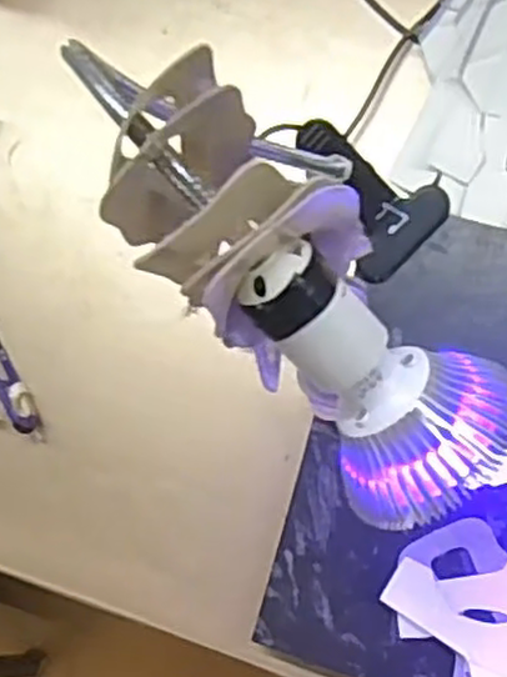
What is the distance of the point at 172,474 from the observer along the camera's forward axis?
62.4 cm

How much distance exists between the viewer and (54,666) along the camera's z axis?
4.440 feet

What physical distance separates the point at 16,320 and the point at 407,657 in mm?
379

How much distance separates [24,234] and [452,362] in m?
0.415

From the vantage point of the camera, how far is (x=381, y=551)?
537 mm

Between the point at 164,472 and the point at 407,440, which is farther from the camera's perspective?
the point at 164,472

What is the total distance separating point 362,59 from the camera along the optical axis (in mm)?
633

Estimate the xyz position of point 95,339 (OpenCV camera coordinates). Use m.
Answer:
(-0.115, 0.004, 0.656)

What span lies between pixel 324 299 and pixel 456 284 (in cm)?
25.0

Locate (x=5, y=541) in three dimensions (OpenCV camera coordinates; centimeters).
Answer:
(-18.2, 15.1, 63.9)

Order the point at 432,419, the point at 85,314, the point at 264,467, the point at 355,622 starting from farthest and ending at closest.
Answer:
the point at 85,314 → the point at 264,467 → the point at 355,622 → the point at 432,419

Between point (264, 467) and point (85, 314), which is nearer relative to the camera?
point (264, 467)

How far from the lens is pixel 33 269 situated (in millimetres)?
676

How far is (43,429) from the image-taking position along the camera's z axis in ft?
2.125

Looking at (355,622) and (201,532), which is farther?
(201,532)

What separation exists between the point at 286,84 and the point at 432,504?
0.392m

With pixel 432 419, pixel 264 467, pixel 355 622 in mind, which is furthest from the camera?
pixel 264 467

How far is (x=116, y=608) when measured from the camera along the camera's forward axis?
0.614 m

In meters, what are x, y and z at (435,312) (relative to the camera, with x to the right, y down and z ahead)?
(0.119, -0.016, 0.557)

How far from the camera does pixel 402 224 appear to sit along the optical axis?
564 mm

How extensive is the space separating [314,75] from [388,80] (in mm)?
57

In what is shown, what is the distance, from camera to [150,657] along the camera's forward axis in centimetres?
135.7

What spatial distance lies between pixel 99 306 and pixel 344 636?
0.302 metres
